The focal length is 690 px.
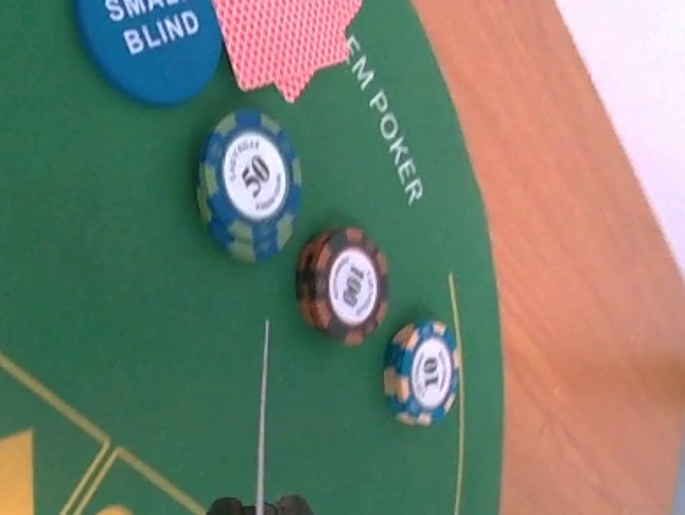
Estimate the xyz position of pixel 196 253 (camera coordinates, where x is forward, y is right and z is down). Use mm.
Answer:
(207, -44, -1)

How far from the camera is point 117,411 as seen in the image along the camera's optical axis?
7.19 inches

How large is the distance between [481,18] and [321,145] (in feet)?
0.463

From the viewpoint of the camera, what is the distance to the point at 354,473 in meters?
0.257

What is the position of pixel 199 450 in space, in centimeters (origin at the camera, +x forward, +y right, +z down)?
(20.3, -4.3, 5.9)

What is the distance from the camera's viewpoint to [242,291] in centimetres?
22.0

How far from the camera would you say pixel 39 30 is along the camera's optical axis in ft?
0.566

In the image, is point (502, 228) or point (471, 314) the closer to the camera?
point (471, 314)

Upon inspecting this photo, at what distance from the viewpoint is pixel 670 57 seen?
1.340ft

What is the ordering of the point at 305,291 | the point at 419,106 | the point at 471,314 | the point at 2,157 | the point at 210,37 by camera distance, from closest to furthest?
1. the point at 2,157
2. the point at 210,37
3. the point at 305,291
4. the point at 419,106
5. the point at 471,314

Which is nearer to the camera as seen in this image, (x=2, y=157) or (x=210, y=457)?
(x=2, y=157)

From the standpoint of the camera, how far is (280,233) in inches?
8.76

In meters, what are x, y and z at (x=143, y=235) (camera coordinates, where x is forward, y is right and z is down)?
(0.193, -0.057, -0.006)

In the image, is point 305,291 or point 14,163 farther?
point 305,291

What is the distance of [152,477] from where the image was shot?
0.622ft

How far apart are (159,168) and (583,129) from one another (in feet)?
0.998

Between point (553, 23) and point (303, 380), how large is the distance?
0.893 ft

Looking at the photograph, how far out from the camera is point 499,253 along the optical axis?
1.141ft

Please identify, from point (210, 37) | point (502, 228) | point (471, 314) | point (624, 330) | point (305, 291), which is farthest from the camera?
point (624, 330)

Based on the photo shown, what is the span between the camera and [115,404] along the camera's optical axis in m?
0.182

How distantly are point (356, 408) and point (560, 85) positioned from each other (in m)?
0.243

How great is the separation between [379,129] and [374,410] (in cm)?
10.9

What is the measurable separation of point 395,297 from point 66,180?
145 mm
